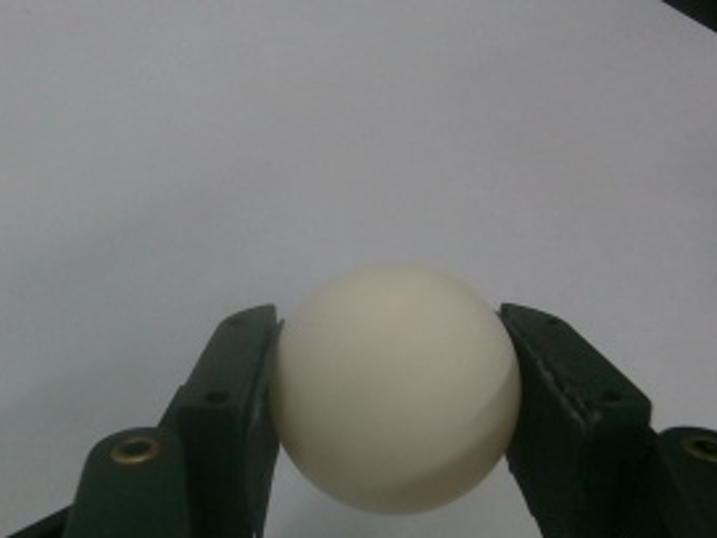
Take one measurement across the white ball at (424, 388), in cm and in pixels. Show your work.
Physical span: about 3.3 cm
Edges: (272, 388), (517, 388)
Span in pixels = 517 - 272 = 245 px
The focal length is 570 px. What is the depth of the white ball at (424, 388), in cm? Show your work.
Depth = focal length * physical span / span in pixels = 570 * 3.3 / 245 = 7.7 cm
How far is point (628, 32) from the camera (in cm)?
37.2
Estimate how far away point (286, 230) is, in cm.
21.0
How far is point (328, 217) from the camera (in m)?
0.219
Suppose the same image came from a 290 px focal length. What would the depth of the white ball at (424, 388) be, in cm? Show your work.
Depth = focal length * physical span / span in pixels = 290 * 3.3 / 245 = 3.9 cm
